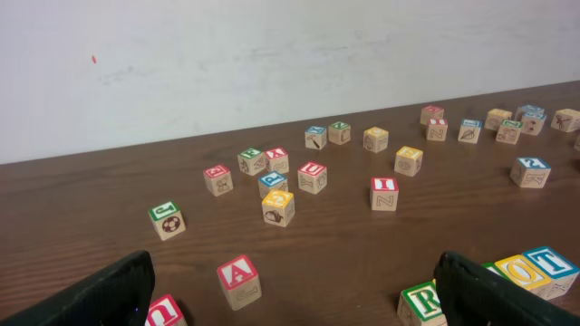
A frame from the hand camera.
Prompt: Is the 0.07 m finger gap too small to fit the block located at (238,275)?
Response: No.

Prompt: From the block located at (238,275) to the cube located at (166,216): what is the 3D move in camera-relative left/right, up/down and forward/back? In m, please. Use signs: + is right and up and forward.
Response: -0.099, 0.038, 0.080

